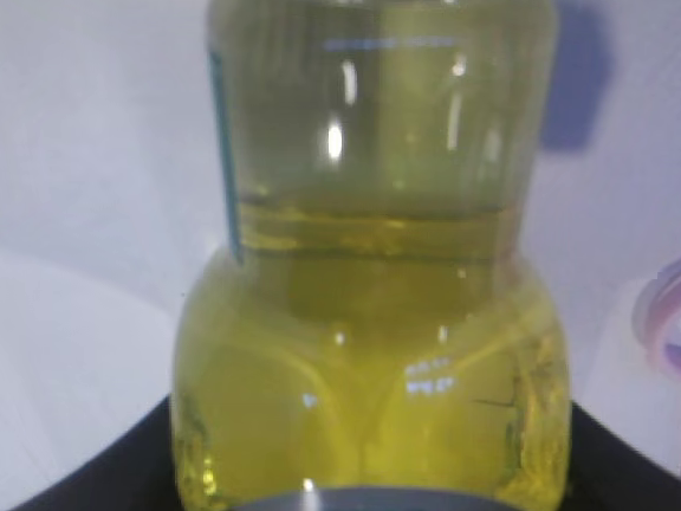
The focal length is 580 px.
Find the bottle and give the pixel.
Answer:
(367,273)

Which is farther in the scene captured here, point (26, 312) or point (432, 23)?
point (26, 312)

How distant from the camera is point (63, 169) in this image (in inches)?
4.59

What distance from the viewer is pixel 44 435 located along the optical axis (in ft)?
0.54

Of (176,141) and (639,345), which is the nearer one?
(176,141)

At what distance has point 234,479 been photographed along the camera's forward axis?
0.282ft

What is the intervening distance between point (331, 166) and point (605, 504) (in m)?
0.07

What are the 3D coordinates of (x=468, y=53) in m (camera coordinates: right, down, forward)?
(0.023, -0.036, 0.103)

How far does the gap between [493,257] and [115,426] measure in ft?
0.36

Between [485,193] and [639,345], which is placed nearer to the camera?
[485,193]

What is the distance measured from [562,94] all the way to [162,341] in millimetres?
105

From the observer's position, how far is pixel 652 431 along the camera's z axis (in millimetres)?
164

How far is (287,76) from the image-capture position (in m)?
0.11

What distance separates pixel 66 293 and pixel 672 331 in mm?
144

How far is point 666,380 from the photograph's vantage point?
0.15 meters

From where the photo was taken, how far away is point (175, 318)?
140 millimetres

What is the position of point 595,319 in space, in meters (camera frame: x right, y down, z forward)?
(0.061, 0.015, 0.139)

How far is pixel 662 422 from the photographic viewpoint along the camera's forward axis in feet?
0.53
